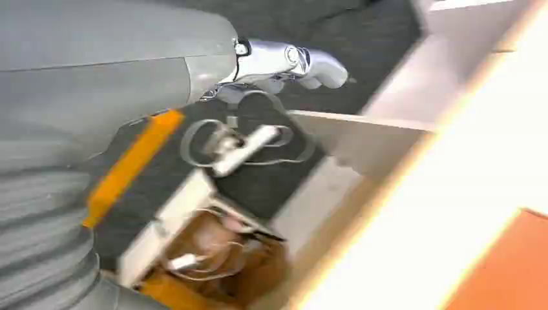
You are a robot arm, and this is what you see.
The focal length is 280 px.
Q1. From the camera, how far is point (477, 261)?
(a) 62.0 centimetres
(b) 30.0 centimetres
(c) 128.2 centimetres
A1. b

